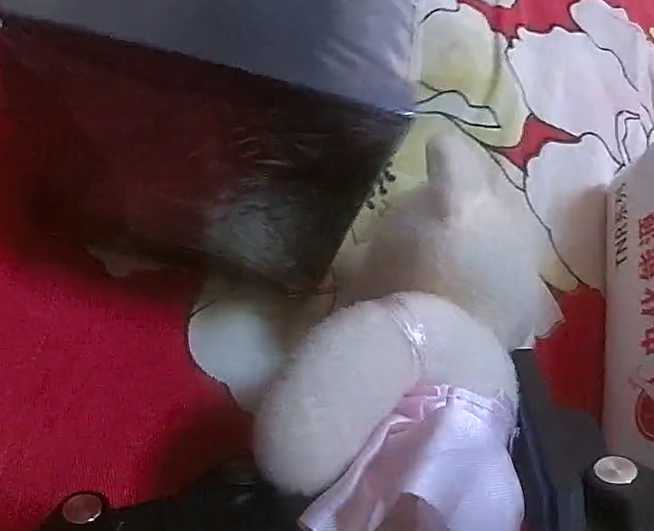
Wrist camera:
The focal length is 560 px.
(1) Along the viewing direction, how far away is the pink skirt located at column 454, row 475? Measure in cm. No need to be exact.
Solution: 7 centimetres.
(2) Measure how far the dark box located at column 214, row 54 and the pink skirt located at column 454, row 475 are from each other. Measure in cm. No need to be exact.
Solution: 7 centimetres.
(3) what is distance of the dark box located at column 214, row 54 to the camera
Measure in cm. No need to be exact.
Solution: 7 centimetres.
